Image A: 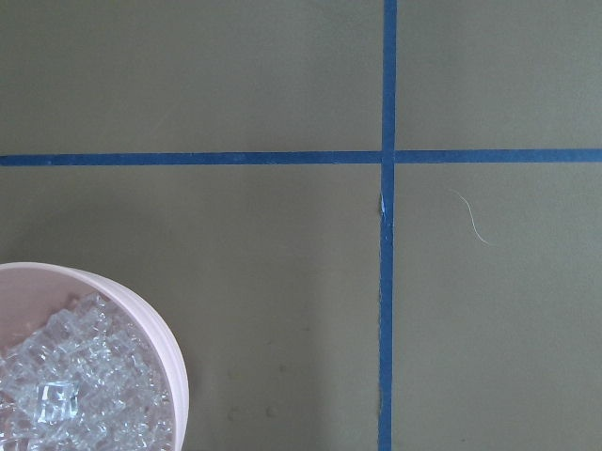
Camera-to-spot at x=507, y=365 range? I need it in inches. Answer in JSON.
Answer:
{"answer_in": 13.3}
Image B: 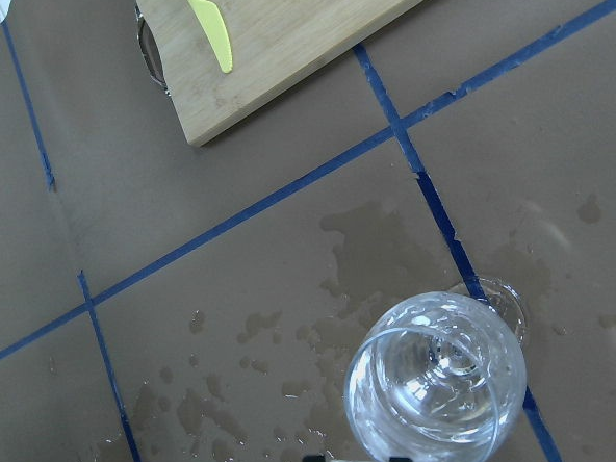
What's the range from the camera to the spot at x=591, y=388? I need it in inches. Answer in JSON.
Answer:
{"answer_in": 13.1}
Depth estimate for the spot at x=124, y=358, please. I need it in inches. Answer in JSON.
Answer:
{"answer_in": 20.9}
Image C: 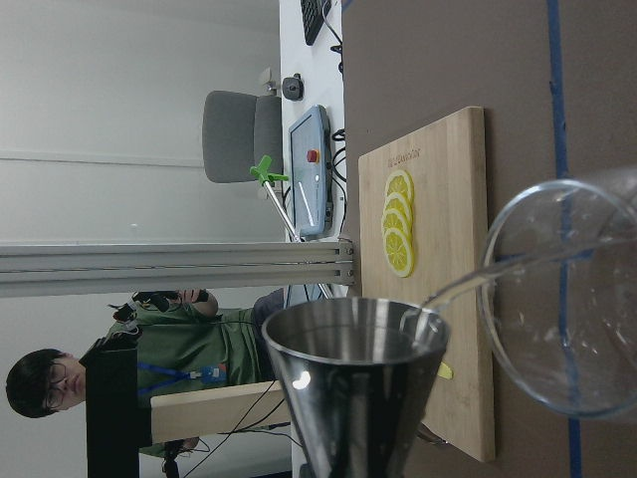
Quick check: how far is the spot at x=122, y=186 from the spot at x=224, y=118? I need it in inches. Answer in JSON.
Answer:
{"answer_in": 26.2}
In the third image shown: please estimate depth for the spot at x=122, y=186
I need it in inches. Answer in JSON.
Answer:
{"answer_in": 94.9}
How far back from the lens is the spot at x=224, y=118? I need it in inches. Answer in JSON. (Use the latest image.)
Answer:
{"answer_in": 88.3}
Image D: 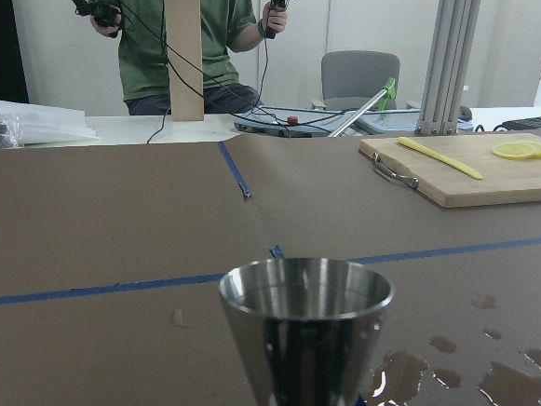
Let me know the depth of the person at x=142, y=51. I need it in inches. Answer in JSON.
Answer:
{"answer_in": 62.0}
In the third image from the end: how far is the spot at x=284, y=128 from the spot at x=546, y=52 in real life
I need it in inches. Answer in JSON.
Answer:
{"answer_in": 8.8}
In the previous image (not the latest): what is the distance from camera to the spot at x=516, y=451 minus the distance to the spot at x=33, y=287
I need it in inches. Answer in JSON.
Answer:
{"answer_in": -6.0}
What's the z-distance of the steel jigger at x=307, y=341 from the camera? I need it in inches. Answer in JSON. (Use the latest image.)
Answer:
{"answer_in": 5.9}
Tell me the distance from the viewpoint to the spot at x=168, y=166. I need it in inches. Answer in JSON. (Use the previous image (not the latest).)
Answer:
{"answer_in": 98.5}
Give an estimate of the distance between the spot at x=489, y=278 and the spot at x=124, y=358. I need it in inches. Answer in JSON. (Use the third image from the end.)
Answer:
{"answer_in": 15.4}
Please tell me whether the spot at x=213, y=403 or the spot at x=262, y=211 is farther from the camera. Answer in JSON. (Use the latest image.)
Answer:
{"answer": "spot at x=262, y=211"}
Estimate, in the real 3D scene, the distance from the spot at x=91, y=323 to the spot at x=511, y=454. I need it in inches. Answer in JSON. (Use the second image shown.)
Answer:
{"answer_in": 17.7}
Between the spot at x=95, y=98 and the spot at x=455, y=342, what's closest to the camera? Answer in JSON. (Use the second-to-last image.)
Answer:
{"answer": "spot at x=455, y=342"}
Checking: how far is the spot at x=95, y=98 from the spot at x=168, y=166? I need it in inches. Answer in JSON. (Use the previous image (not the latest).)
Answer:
{"answer_in": 19.6}
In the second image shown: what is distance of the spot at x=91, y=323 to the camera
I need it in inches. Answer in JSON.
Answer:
{"answer_in": 21.9}
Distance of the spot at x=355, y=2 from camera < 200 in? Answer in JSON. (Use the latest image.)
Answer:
{"answer": true}
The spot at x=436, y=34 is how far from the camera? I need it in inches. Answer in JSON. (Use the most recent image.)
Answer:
{"answer_in": 28.5}
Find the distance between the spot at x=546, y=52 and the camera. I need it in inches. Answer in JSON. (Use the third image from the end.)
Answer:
{"answer_in": 13.7}
